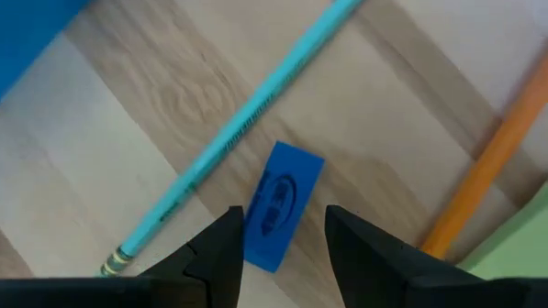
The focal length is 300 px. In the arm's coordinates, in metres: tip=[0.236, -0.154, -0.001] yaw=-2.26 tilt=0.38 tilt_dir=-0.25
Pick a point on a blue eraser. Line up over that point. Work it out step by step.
Blue eraser: pixel (280, 203)
Going straight down, the gripper lands at: (285, 216)
Error right in the picture ≈ -0.002 m
Error up in the picture ≈ 0.005 m
Picture right, in the arm's axes = (cos(yaw), sin(yaw)) = (cos(-2.26), sin(-2.26)) = (-0.636, -0.772)
Picture up, in the arm's axes = (-sin(yaw), cos(yaw)) = (0.772, -0.636)
Move = error right × picture right + error up × picture up = -0.002 × (-0.636, -0.772) + 0.005 × (0.772, -0.636) = (0.005, -0.002) m
Goal = tip + move = (0.236, -0.154) + (0.005, -0.002) = (0.241, -0.156) m
Distance to move = √(0.005² + (-0.002)²) = 0.005 m
Lined up before the move (within 0.02 m)? 0.005 < 0.02, so yes
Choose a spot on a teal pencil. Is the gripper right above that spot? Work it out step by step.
Teal pencil: pixel (235, 137)
Going straight down, the gripper lands at: (285, 216)
Error right in the picture ≈ -0.020 m
Error up in the picture ≈ 0.031 m
Picture right, in the arm's axes = (cos(yaw), sin(yaw)) = (cos(-2.26), sin(-2.26)) = (-0.636, -0.772)
Picture up, in the arm's axes = (-sin(yaw), cos(yaw)) = (0.772, -0.636)
Move = error right × picture right + error up × picture up = -0.020 × (-0.636, -0.772) + 0.031 × (0.772, -0.636) = (0.037, -0.004) m
Goal = tip + move = (0.236, -0.154) + (0.037, -0.004) = (0.273, -0.158) m
Distance to move = √(0.037² + (-0.004)²) = 0.037 m
Lined up (within 0.02 m)? 0.037 ≥ 0.02, so no
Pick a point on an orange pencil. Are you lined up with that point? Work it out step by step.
Orange pencil: pixel (487, 165)
Going straight down, the gripper lands at: (285, 216)
Error right in the picture ≈ 0.072 m
Error up in the picture ≈ 0.019 m
Picture right, in the arm's axes = (cos(yaw), sin(yaw)) = (cos(-2.26), sin(-2.26)) = (-0.636, -0.772)
Picture up, in the arm's axes = (-sin(yaw), cos(yaw)) = (0.772, -0.636)
Move = error right × picture right + error up × picture up = 0.072 × (-0.636, -0.772) + 0.019 × (0.772, -0.636) = (-0.031, -0.068) m
Goal = tip + move = (0.236, -0.154) + (-0.031, -0.068) = (0.205, -0.222) m
Distance to move = √((-0.031)² + (-0.068)²) = 0.075 m
Lined up (within 0.02 m)? 0.075 ≥ 0.02, so no
